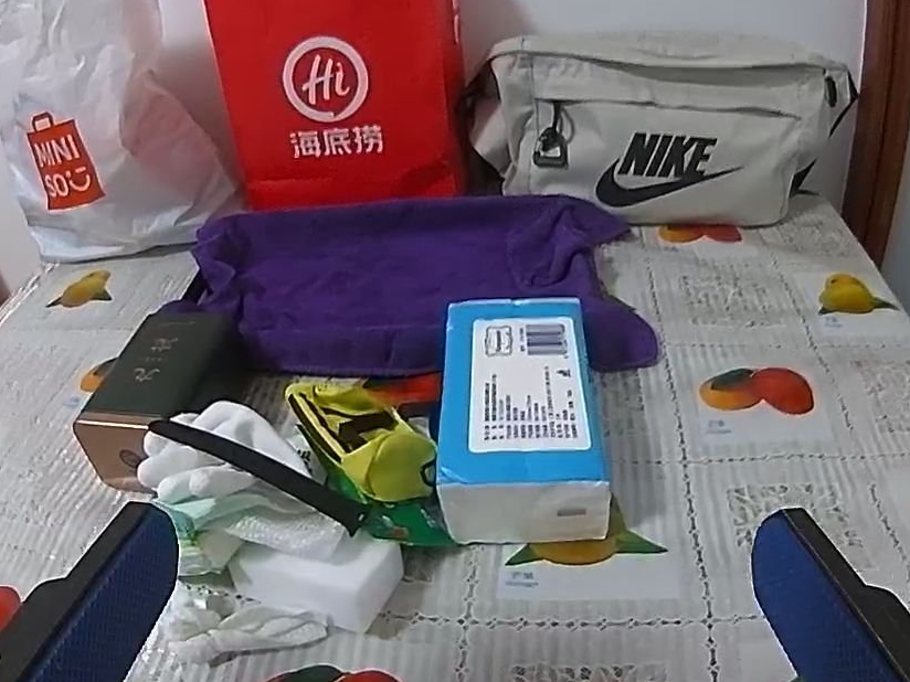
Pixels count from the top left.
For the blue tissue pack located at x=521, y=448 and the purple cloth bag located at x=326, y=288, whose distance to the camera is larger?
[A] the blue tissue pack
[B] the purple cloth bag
[B]
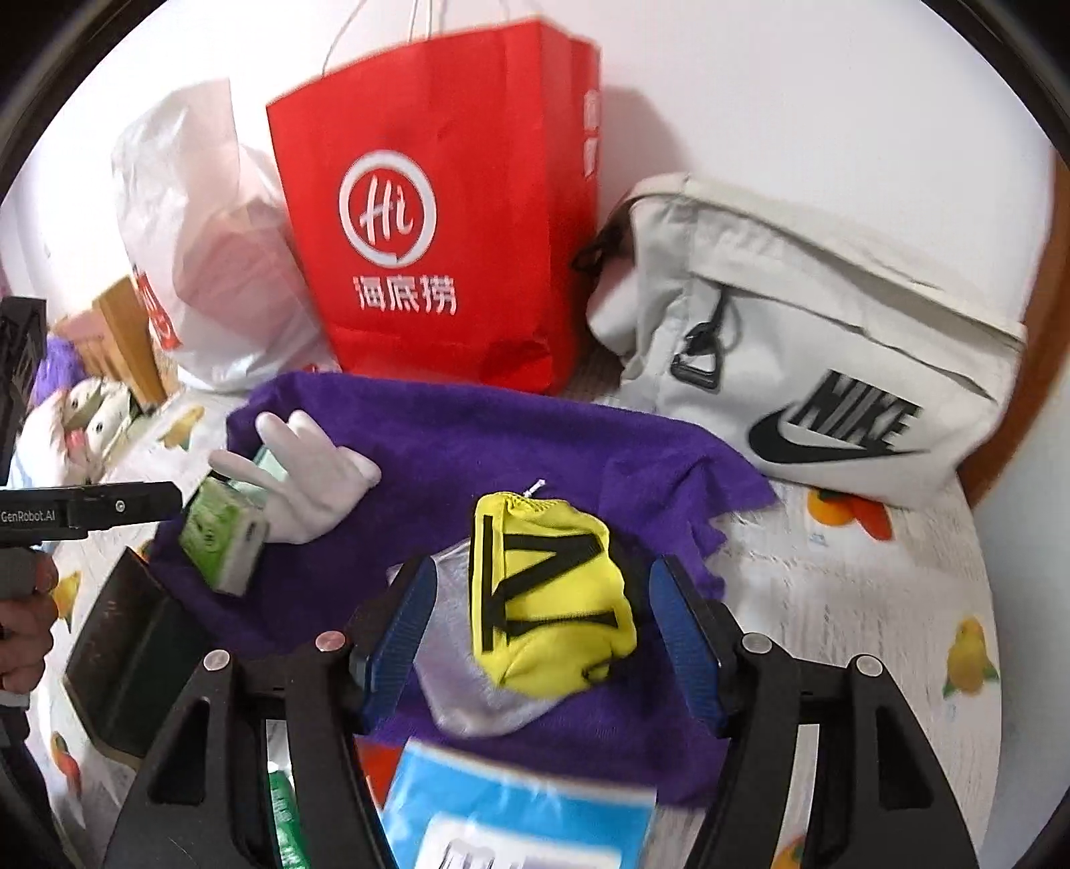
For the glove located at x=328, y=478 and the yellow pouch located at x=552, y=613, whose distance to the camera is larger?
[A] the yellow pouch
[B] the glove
[B]
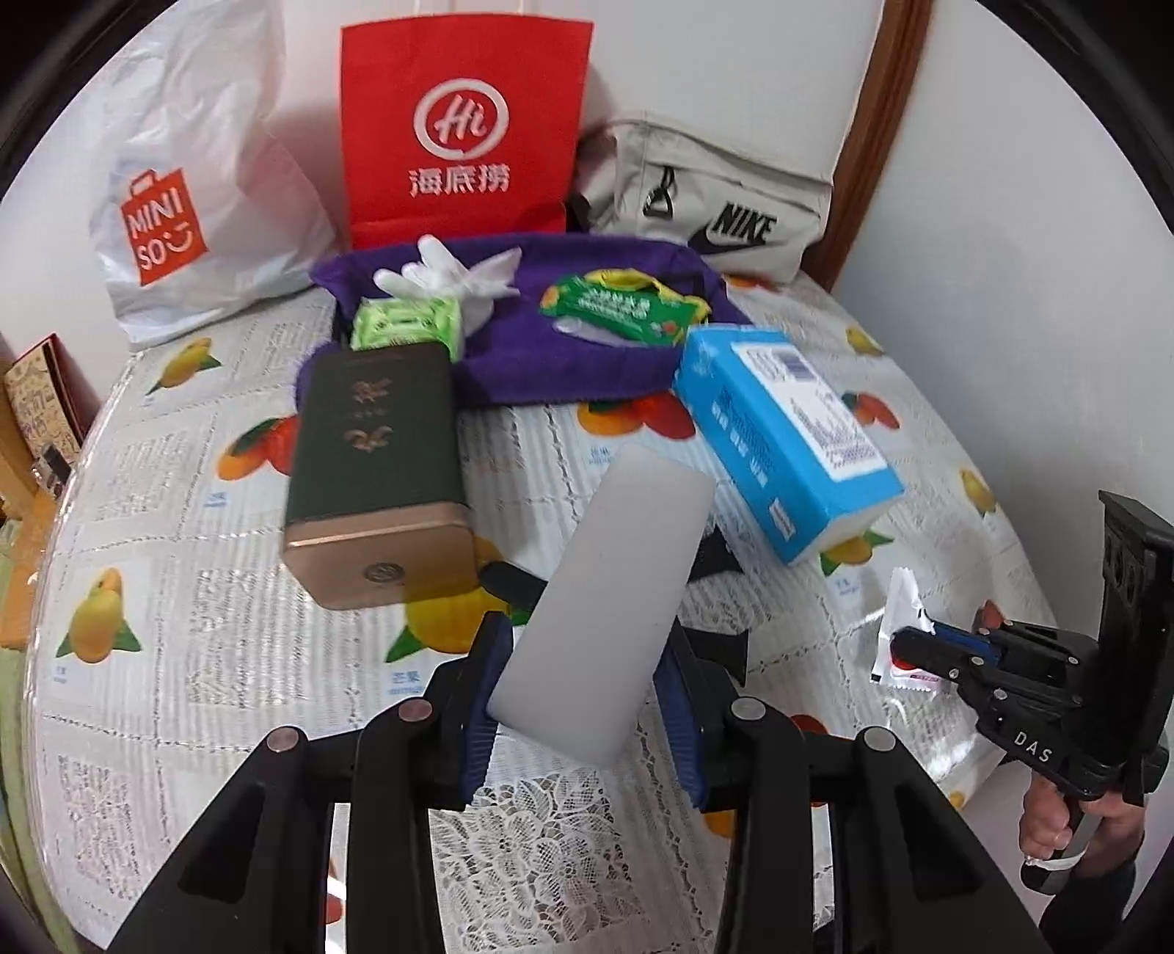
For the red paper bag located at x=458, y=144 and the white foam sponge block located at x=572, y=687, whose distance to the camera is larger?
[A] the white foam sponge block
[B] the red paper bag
[B]
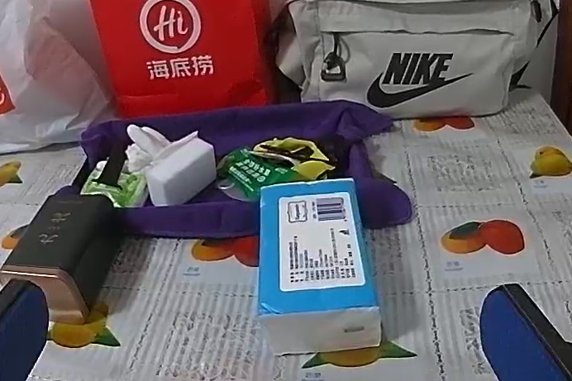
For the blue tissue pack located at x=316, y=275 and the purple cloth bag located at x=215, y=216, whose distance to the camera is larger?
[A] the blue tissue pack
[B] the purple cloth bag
[B]
